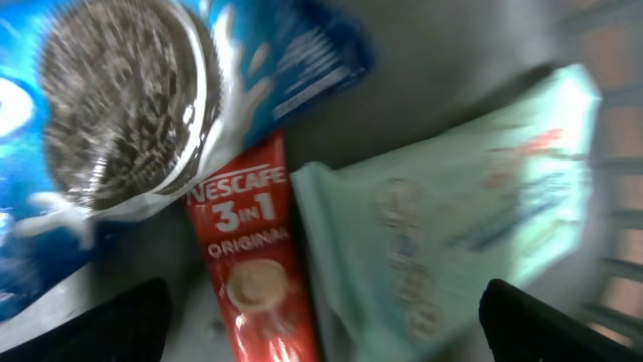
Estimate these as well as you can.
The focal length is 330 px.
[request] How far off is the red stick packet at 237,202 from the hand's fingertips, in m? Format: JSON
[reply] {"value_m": 0.037}
